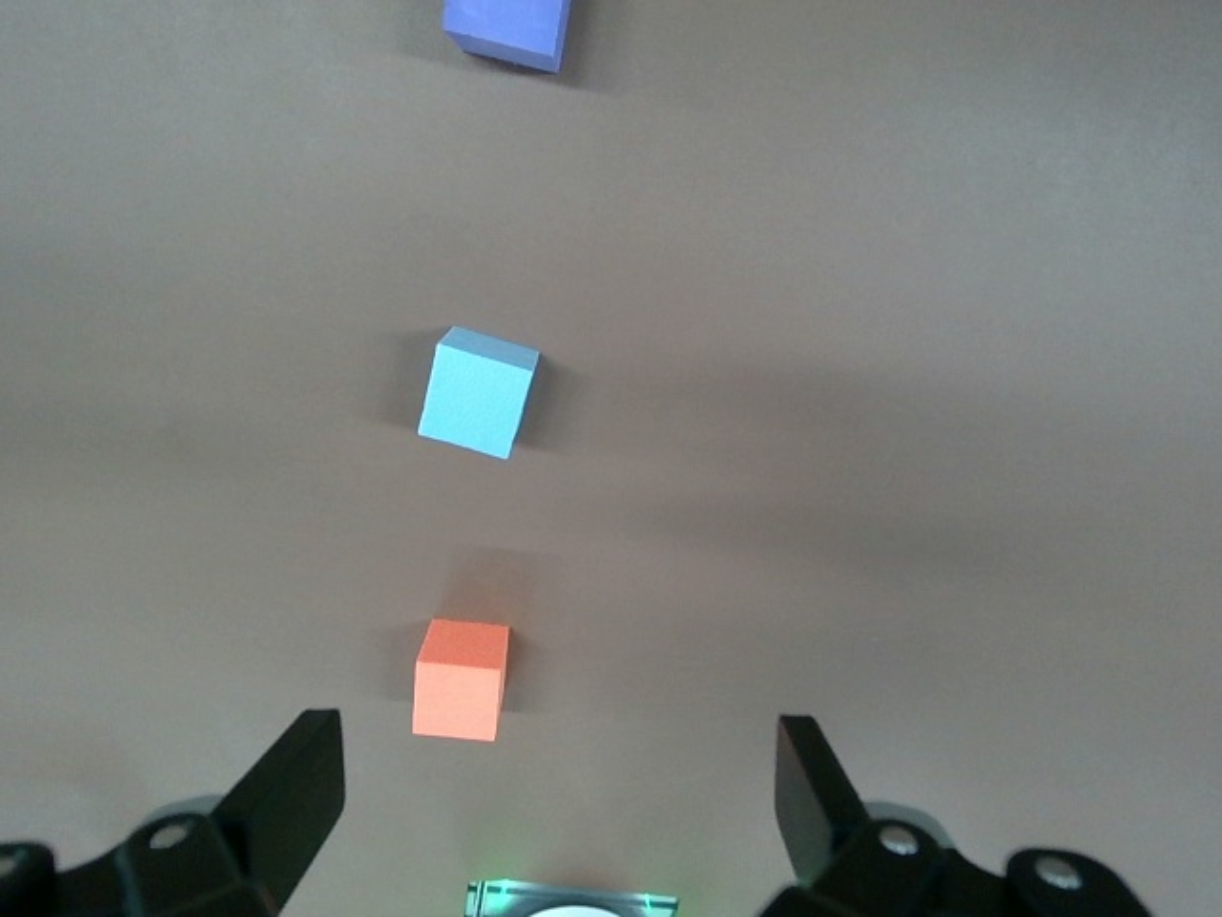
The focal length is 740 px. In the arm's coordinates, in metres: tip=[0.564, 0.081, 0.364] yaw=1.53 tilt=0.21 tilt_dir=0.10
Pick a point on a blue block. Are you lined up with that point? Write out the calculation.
Blue block: at (506, 29)
Going straight down, the gripper lands at: (577, 378)
Gap right in the image ≈ -0.030 m
Gap up in the image ≈ 0.201 m
Image right, in the arm's axes = (cos(yaw), sin(yaw)) = (cos(1.53), sin(1.53)) = (0.041, 0.999)
Image up, in the arm's axes = (-sin(yaw), cos(yaw)) = (-0.999, 0.041)
Move = gap right × image right + gap up × image up = -0.030 × (0.041, 0.999) + 0.201 × (-0.999, 0.041) = (-0.202, -0.022) m
Target = tip + move = (0.564, 0.081) + (-0.202, -0.022) = (0.362, 0.059) m
Length of the move = √((-0.202)² + (-0.022)²) = 0.203 m
Lined up (within 0.02 m)? 0.203 ≥ 0.02, so no
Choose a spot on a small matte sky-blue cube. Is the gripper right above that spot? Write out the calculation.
Small matte sky-blue cube: at (482, 377)
Going straight down, the gripper lands at: (577, 378)
Gap right in the image ≈ -0.057 m
Gap up in the image ≈ 0.016 m
Image right, in the arm's axes = (cos(yaw), sin(yaw)) = (cos(1.53), sin(1.53)) = (0.041, 0.999)
Image up, in the arm's axes = (-sin(yaw), cos(yaw)) = (-0.999, 0.041)
Move = gap right × image right + gap up × image up = -0.057 × (0.041, 0.999) + 0.016 × (-0.999, 0.041) = (-0.018, -0.056) m
Target = tip + move = (0.564, 0.081) + (-0.018, -0.056) = (0.546, 0.025) m
Length of the move = √((-0.018)² + (-0.056)²) = 0.059 m
Lined up (within 0.02 m)? 0.059 ≥ 0.02, so no
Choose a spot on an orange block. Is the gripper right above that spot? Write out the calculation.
Orange block: at (464, 654)
Going straight down, the gripper lands at: (577, 378)
Gap right in the image ≈ -0.087 m
Gap up in the image ≈ -0.194 m
Image right, in the arm's axes = (cos(yaw), sin(yaw)) = (cos(1.53), sin(1.53)) = (0.041, 0.999)
Image up, in the arm's axes = (-sin(yaw), cos(yaw)) = (-0.999, 0.041)
Move = gap right × image right + gap up × image up = -0.087 × (0.041, 0.999) + (-0.194) × (-0.999, 0.041) = (0.190, -0.095) m
Target = tip + move = (0.564, 0.081) + (0.190, -0.095) = (0.754, -0.014) m
Length of the move = √(0.190² + (-0.095)²) = 0.212 m
Lined up (within 0.02 m)? 0.212 ≥ 0.02, so no
